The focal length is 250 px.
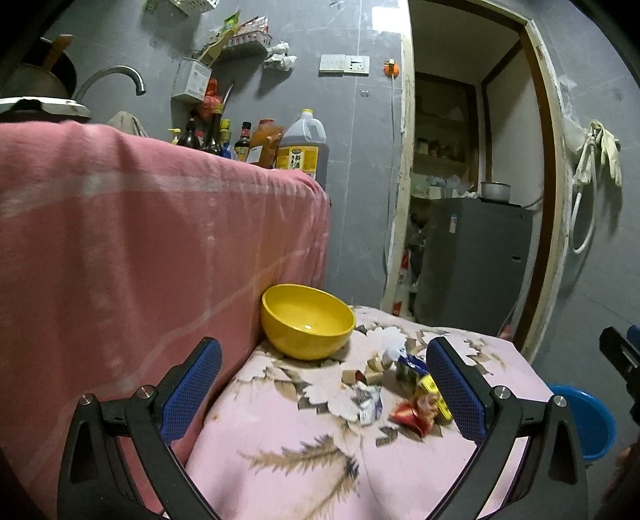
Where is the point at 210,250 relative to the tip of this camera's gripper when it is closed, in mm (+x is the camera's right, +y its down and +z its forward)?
(-85, -49, 45)

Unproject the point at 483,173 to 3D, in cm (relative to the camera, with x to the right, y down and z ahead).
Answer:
(134.0, -79.2, 159.6)

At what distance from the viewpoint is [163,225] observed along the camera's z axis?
119mm

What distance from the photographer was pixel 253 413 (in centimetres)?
21.3

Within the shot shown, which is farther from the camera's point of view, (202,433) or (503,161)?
(503,161)

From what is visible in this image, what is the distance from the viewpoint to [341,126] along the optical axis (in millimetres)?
697

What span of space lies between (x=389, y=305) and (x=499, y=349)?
483 millimetres

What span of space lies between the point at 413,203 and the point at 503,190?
76.8 cm

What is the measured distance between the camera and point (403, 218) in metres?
0.743

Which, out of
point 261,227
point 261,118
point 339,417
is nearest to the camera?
point 339,417

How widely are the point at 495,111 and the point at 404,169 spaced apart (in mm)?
1555

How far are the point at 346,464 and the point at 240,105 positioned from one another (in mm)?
1015

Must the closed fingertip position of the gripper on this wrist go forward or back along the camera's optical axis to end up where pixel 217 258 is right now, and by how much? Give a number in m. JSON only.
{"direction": "forward", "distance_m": 0.058}

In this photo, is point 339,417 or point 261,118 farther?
point 261,118

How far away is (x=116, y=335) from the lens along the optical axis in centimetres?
9.1

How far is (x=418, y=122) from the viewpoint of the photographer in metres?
1.731

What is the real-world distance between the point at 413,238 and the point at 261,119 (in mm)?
1307

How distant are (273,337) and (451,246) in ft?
3.639

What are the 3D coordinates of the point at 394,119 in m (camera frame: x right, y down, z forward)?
(0.237, -0.489, 0.666)

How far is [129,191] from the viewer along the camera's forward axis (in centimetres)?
8.7

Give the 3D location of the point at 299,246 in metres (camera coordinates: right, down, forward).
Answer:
(-0.040, -0.042, 0.440)

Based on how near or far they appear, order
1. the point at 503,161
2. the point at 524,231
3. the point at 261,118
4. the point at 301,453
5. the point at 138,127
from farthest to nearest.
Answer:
the point at 503,161 > the point at 524,231 > the point at 261,118 > the point at 138,127 > the point at 301,453

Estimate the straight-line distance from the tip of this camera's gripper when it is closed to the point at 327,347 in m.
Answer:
0.187

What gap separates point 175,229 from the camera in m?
0.130

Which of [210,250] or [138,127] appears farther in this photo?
[138,127]

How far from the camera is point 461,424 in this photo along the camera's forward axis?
0.067 meters

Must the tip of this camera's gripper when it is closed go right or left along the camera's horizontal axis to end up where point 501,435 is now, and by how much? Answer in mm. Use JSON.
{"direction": "right", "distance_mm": 51}
